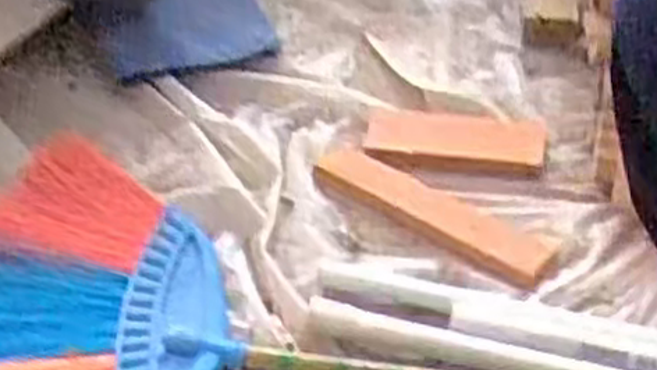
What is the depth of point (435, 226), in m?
0.877
